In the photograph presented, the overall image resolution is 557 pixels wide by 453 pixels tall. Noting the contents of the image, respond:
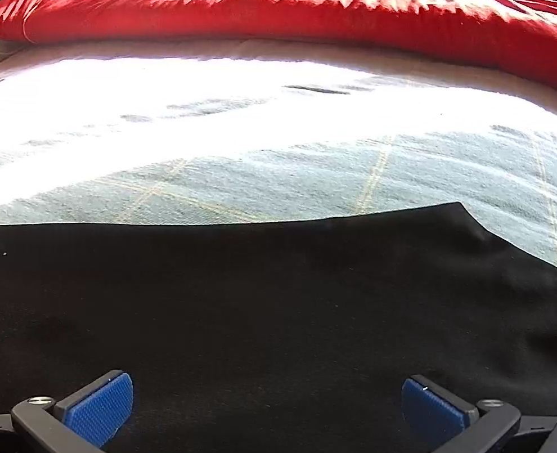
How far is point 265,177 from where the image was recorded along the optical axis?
345 millimetres

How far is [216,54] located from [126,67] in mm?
149

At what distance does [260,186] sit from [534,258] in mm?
213

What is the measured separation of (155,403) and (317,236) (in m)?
0.139

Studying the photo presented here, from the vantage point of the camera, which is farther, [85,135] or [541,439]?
[85,135]

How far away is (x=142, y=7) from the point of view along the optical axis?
28.60 inches

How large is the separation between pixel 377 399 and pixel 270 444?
5.6cm

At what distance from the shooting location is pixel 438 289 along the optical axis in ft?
0.760

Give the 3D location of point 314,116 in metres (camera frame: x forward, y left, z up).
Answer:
(0.439, -0.038, 0.118)

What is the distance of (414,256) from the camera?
24.8 cm

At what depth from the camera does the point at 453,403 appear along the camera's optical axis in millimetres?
93

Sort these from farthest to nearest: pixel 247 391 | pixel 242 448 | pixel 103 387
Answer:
pixel 247 391 > pixel 242 448 > pixel 103 387

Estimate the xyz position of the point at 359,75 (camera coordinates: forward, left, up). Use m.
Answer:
(0.540, -0.109, 0.207)

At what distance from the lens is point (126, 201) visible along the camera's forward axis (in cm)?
32.9

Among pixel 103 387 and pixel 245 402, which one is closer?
pixel 103 387

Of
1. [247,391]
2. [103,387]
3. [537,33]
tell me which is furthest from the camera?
[537,33]

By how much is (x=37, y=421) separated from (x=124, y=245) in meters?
0.207

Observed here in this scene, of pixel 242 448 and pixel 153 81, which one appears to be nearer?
pixel 242 448

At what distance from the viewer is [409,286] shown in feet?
0.771

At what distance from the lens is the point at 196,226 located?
278 millimetres

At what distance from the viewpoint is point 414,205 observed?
12.22 inches

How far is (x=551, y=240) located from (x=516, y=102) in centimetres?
30.0

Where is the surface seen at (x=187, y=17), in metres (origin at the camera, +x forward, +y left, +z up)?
(0.697, 0.164, 0.391)
